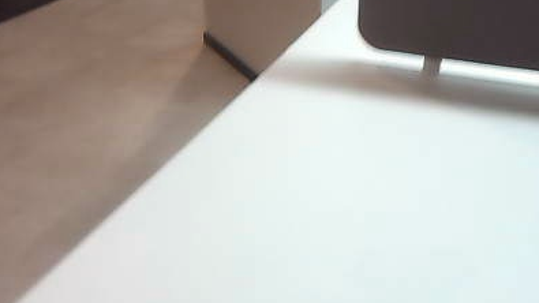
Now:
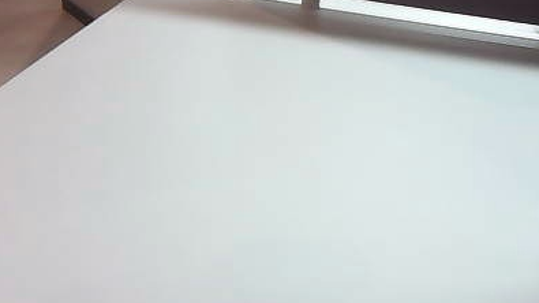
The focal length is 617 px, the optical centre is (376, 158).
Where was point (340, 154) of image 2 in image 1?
[457, 240]
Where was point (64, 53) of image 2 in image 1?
[212, 129]
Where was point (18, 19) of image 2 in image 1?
[165, 53]
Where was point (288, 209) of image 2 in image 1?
[406, 300]
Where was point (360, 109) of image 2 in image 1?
[477, 188]
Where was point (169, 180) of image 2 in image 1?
[300, 265]
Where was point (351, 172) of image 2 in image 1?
[467, 260]
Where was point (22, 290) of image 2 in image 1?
out of view
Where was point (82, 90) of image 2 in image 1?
[227, 168]
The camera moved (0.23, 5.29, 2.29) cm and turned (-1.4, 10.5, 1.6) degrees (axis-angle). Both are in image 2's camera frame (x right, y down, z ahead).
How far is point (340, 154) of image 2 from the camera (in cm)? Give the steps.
Match in image 1: (457, 240)
Lens distortion: small
Without the rotation = (457, 240) rotated by (1.4, -10.5, -1.6) degrees = (345, 223)
Disparity in y = 223 − 154 = 69 px
Pixels from centre = 223 − 158 = 65 px
Depth = (focal length × move down − pixels from centre × move ahead) ÷ disparity = (617 × 5.29 − 65 × 2.29) ÷ 69 = (3263.93 − 148.85) ÷ 69 = 3115.08 ÷ 69 = 45.1 cm
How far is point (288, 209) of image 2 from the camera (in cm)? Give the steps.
Match in image 1: (406, 300)
Lens distortion: small
Without the rotation = (406, 300) rotated by (1.4, -10.5, -1.6) degrees = (296, 286)
Disparity in y = 286 − 209 = 77 px
Pixels from centre = 286 − 158 = 128 px
Depth = (focal length × move down − pixels from centre × move ahead) ÷ disparity = (617 × 5.29 − 128 × 2.29) ÷ 77 = (3263.93 − 293.12) ÷ 77 = 2970.81 ÷ 77 = 38.6 cm
